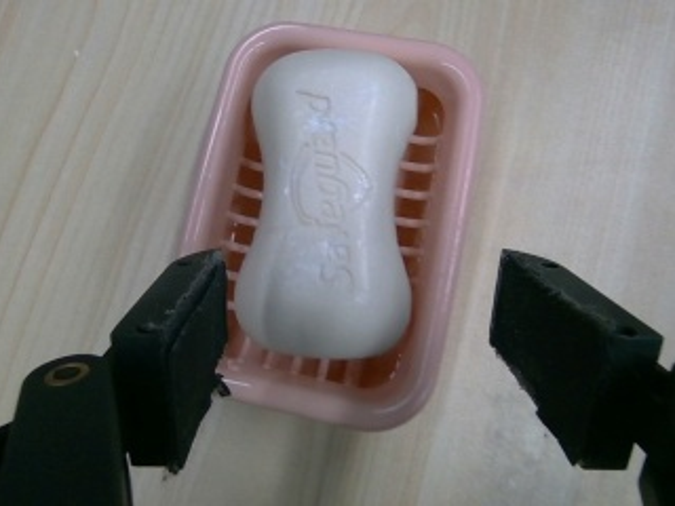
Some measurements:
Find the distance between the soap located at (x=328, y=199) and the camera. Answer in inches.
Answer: 4.9 inches
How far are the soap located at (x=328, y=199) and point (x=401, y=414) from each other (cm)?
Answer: 6.5 centimetres
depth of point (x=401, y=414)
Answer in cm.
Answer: 13.2 centimetres
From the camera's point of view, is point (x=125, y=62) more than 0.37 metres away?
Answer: No
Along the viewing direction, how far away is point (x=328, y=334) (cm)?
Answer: 12.4 centimetres
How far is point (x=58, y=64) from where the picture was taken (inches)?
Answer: 7.3 inches
